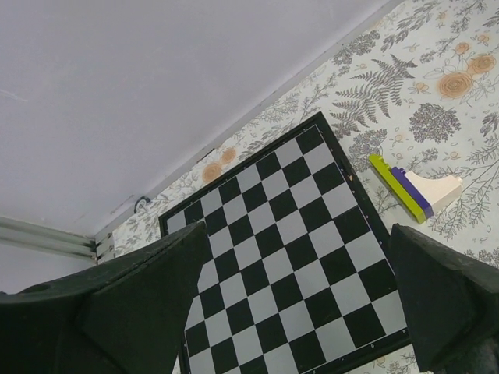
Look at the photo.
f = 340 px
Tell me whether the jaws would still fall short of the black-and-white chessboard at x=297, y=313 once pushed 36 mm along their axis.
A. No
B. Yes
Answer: B
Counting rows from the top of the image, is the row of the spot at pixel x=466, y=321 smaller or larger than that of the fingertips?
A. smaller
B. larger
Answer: B
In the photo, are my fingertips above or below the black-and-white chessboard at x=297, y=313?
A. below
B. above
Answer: B
